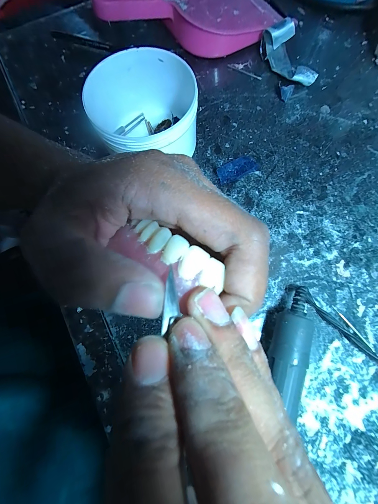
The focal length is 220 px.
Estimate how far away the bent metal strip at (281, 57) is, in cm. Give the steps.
Endpoints: (277, 22), (306, 86)
Physical size ≈ 7.6 cm
Size in the image = √((306 − 277)² + (86 − 22)²) = 70 px
Distance from the camera = focal length × physical size ÷ size in the image = 220 × 7.6 ÷ 70 = 23.9 cm
